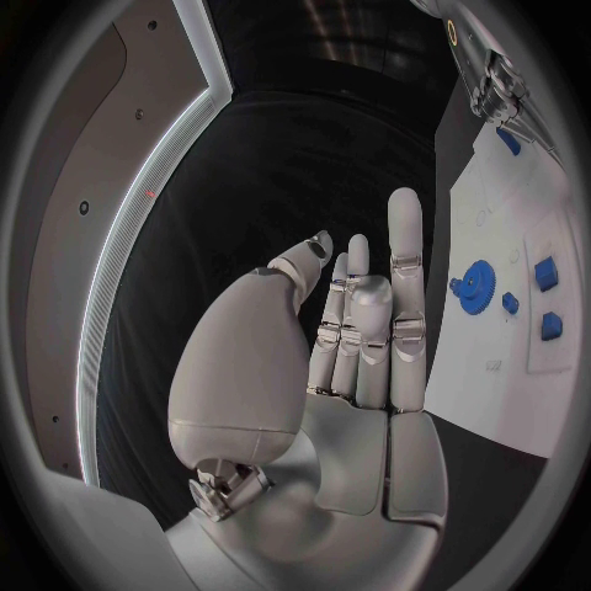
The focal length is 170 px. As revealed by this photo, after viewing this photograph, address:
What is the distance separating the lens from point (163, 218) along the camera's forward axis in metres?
0.877

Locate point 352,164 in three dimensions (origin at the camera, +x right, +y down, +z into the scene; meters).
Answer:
(0.257, -0.495, 0.666)

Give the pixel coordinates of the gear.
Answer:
(473, 287)

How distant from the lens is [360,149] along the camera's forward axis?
2.226 feet

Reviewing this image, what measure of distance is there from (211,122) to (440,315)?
1.812 meters

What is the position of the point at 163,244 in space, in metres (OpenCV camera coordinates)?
(-0.829, -0.257, 0.815)

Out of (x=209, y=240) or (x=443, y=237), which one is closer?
(x=443, y=237)

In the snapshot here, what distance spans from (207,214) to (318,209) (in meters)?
0.574

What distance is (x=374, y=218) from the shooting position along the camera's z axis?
0.596 metres

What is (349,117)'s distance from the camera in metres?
0.738

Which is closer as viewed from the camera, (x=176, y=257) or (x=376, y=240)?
(x=376, y=240)

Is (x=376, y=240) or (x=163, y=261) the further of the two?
(x=163, y=261)

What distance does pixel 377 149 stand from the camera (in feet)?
2.180

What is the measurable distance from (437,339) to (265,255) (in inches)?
23.24

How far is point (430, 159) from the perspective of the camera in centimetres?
60.8

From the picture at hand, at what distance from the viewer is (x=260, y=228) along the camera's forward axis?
677 millimetres

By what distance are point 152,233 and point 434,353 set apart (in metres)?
1.484

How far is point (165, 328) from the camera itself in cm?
68.5
